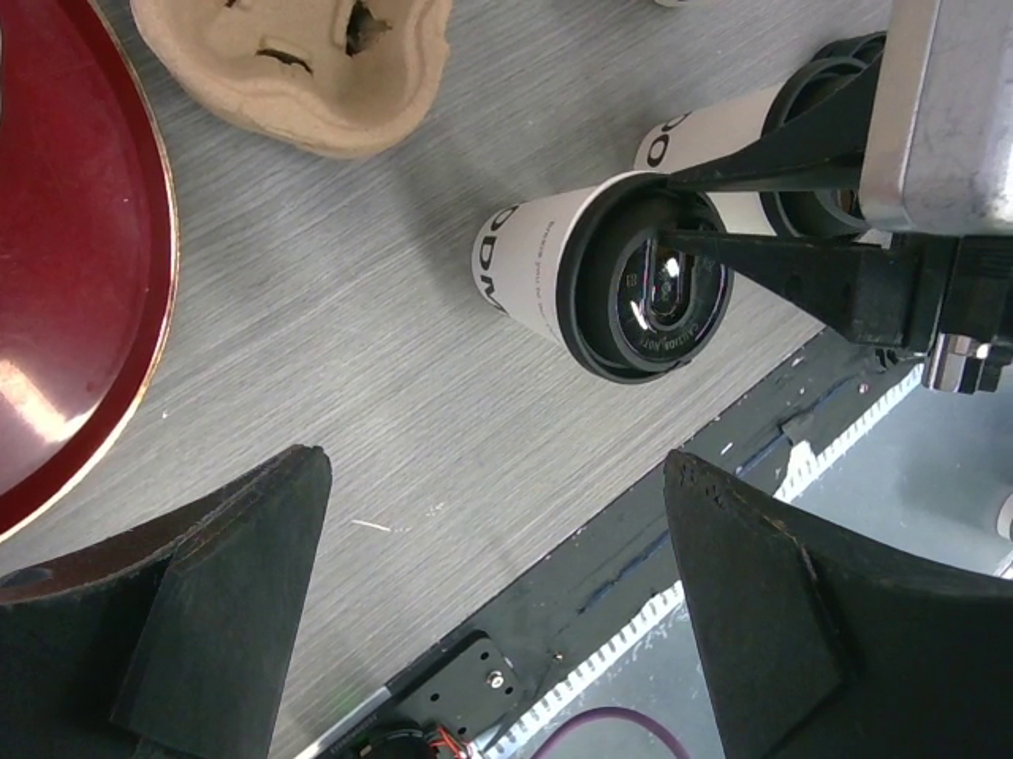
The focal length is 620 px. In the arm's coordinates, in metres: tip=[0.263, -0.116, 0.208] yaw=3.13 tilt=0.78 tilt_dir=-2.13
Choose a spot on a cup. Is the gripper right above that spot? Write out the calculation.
Cup: at (575, 264)
Spot straight below the gripper: (323, 339)
Offset right in the image ≈ 0.075 m
Offset up in the image ≈ 0.041 m
Image right, in the arm's axes = (cos(yaw), sin(yaw)) = (cos(3.13), sin(3.13)) = (-1.000, 0.012)
Image up, in the arm's axes = (-sin(yaw), cos(yaw)) = (-0.012, -1.000)
Move = offset right × image right + offset up × image up = 0.075 × (-1.000, 0.012) + 0.041 × (-0.012, -1.000) = (-0.075, -0.040) m
Goal = tip + move = (0.263, -0.116) + (-0.075, -0.040) = (0.188, -0.156) m
Distance to move = √((-0.075)² + (-0.040)²) = 0.085 m
Lined up (within 0.02 m)? 0.085 ≥ 0.02, so no
